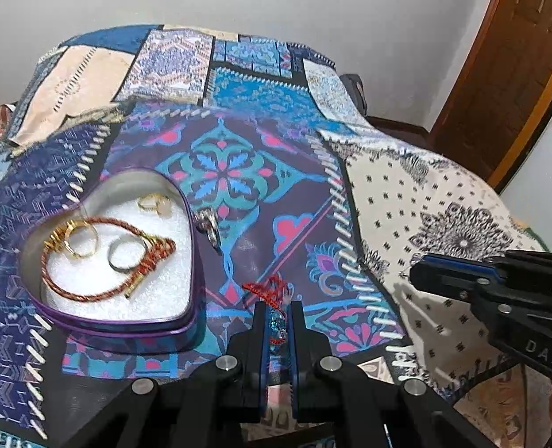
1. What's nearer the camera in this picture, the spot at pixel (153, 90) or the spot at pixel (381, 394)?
The spot at pixel (381, 394).
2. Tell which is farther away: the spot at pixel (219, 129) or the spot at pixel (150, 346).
The spot at pixel (219, 129).
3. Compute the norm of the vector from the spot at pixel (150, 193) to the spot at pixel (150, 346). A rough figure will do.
8 centimetres.
